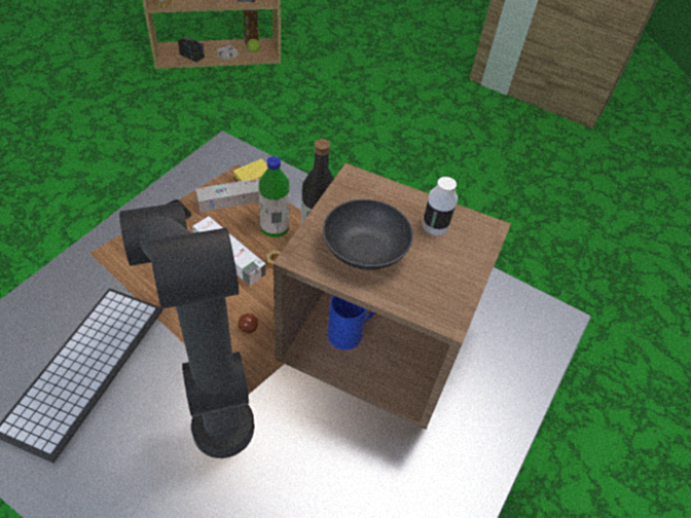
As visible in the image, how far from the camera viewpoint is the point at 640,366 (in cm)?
218.0

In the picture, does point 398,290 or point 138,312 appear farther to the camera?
point 138,312

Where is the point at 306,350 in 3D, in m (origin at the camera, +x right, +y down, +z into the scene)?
(-0.078, 0.187, 1.228)

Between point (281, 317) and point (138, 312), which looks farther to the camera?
point (138, 312)

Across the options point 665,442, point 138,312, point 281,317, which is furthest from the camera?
point 665,442

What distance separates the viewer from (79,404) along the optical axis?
3.662 feet

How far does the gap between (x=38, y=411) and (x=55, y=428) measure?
51mm

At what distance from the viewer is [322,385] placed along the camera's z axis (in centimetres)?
119.9

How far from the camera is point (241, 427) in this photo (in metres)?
1.094

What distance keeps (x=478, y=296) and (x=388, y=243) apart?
17.5 cm

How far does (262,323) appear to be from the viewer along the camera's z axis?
128.2 cm

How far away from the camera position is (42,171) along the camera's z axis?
8.478 ft

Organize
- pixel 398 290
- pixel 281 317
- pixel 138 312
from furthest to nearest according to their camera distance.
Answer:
pixel 138 312
pixel 281 317
pixel 398 290

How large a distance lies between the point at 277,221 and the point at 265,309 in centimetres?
21.8

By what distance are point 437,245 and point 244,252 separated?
19.32 inches

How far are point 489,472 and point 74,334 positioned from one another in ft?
2.790

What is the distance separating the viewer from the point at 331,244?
39.51 inches

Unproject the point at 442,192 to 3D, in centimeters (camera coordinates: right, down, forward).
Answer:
(16.0, -10.9, 99.8)

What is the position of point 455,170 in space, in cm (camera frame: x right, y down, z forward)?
(50.3, -40.8, 279.0)

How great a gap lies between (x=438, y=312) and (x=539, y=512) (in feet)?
3.864

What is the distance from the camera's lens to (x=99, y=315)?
48.97 inches

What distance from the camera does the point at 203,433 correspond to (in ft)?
3.548
